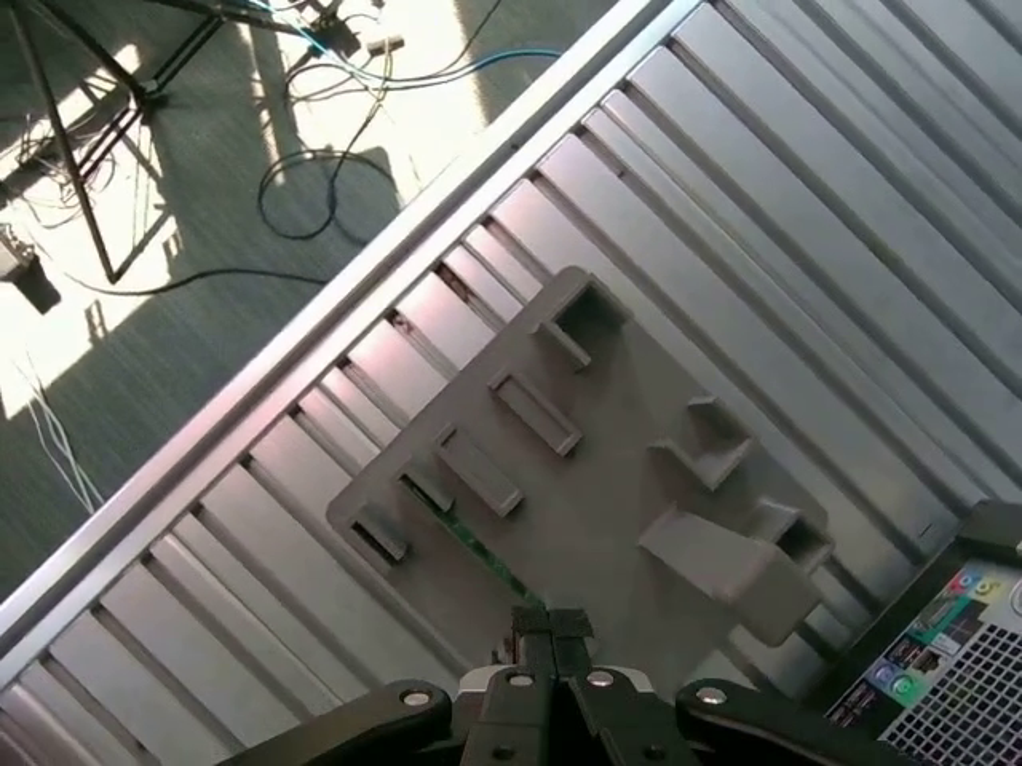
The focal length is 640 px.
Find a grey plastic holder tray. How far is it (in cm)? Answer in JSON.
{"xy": [572, 474], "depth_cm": 36.2}
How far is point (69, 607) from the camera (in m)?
0.357
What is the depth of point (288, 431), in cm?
36.7
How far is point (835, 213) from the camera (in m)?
0.381
